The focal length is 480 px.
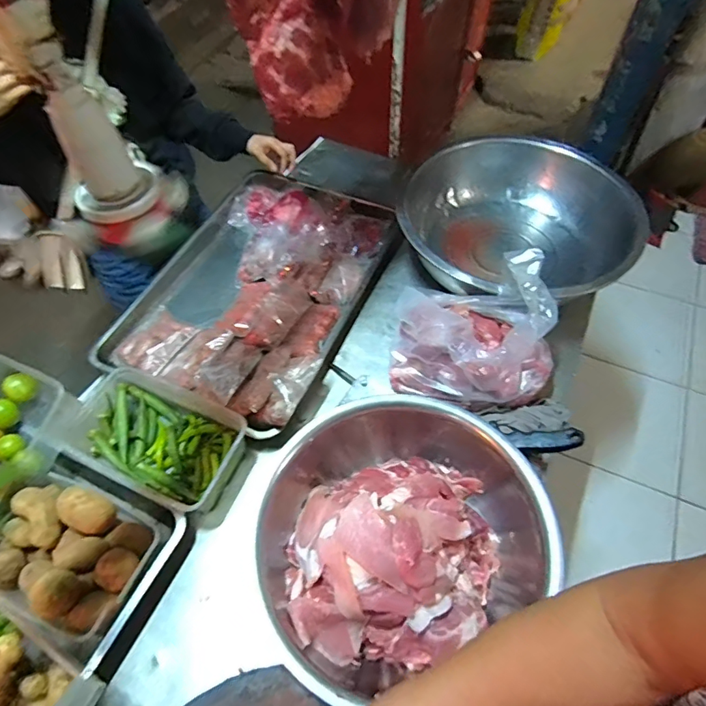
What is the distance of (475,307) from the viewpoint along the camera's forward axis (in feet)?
2.65

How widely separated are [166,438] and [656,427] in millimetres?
1454

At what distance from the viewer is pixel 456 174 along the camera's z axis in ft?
3.37

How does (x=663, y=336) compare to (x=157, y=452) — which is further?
(x=663, y=336)

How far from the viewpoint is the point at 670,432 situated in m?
1.49

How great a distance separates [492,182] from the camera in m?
1.05

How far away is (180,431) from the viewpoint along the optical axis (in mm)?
760

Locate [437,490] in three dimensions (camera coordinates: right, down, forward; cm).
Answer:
(11.9, 19.1, 66.6)

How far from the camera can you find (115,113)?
89.6 centimetres

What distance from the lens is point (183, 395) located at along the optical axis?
0.75 metres

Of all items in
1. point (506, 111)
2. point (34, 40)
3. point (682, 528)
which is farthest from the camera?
point (506, 111)

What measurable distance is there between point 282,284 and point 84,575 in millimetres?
540

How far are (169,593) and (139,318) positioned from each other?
493mm

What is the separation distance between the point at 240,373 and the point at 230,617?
13.93 inches

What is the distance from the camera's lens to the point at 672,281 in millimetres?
1746

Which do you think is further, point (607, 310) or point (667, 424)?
point (607, 310)

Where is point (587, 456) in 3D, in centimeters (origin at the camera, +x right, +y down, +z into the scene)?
(72.0, 31.7, 146.5)

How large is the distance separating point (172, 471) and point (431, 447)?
40.2 cm

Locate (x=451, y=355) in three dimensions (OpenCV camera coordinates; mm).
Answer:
(145, 3, 699)

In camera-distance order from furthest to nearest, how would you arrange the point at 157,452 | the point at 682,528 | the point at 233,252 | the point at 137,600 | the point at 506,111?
the point at 506,111
the point at 682,528
the point at 233,252
the point at 157,452
the point at 137,600

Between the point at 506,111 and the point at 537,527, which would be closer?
the point at 537,527

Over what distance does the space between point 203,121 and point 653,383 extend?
1.50 metres

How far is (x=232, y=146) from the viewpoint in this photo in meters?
1.08
